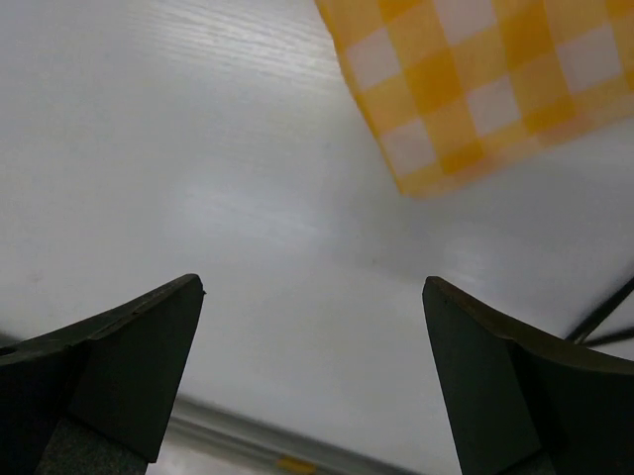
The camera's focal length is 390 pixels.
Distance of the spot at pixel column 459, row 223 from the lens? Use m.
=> approx. 0.244 m
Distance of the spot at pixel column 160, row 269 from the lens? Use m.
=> approx. 0.302 m
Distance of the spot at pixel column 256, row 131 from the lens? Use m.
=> approx. 0.245 m
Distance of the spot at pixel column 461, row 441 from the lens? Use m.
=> approx. 0.109 m
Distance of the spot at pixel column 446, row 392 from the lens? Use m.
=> approx. 0.123 m
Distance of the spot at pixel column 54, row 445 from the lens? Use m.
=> approx. 0.072 m
